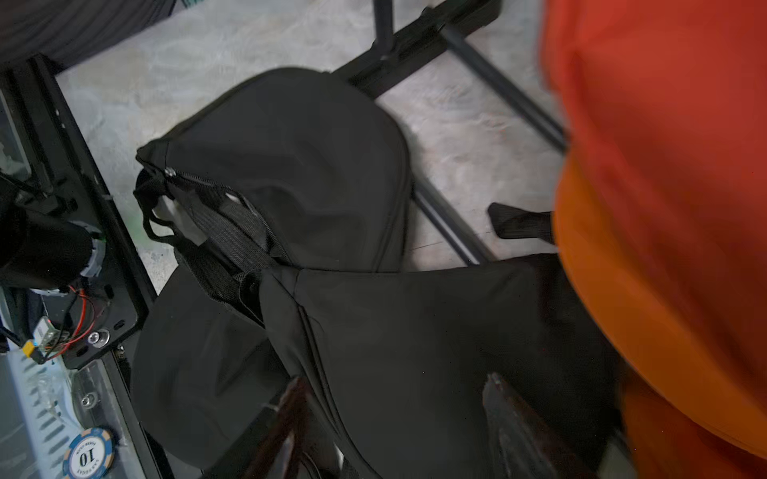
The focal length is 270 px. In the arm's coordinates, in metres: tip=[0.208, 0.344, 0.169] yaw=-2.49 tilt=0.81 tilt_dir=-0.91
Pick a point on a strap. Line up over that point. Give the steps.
Strap: pixel (517, 223)
Going straight down, the gripper lands at: (393, 363)
Gap right in the picture ≈ 0.124 m
Gap up in the picture ≈ 0.120 m
Picture right, in the arm's axes = (cos(yaw), sin(yaw)) = (cos(-2.49), sin(-2.49)) = (-0.795, -0.606)
Picture up, in the arm's axes = (-sin(yaw), cos(yaw)) = (0.606, -0.795)
Move = gap right × picture right + gap up × picture up = 0.124 × (-0.795, -0.606) + 0.120 × (0.606, -0.795) = (-0.026, -0.171) m
Target = tip + move = (0.208, 0.344) + (-0.026, -0.171) = (0.182, 0.173) m
Distance to move = √((-0.026)² + (-0.171)²) = 0.173 m
Lined up before the move (within 0.02 m)? 0.173 ≥ 0.02, so no
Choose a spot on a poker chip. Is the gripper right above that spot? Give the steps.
Poker chip: pixel (89, 456)
Going straight down, the gripper lands at: (393, 363)
Gap right in the picture ≈ -0.254 m
Gap up in the picture ≈ -0.072 m
Picture right, in the arm's axes = (cos(yaw), sin(yaw)) = (cos(-2.49), sin(-2.49)) = (-0.795, -0.606)
Picture up, in the arm's axes = (-sin(yaw), cos(yaw)) = (0.606, -0.795)
Move = gap right × picture right + gap up × picture up = -0.254 × (-0.795, -0.606) + (-0.072) × (0.606, -0.795) = (0.158, 0.211) m
Target = tip + move = (0.208, 0.344) + (0.158, 0.211) = (0.366, 0.555) m
Distance to move = √(0.158² + 0.211²) = 0.264 m
Lined up (within 0.02 m)? 0.264 ≥ 0.02, so no
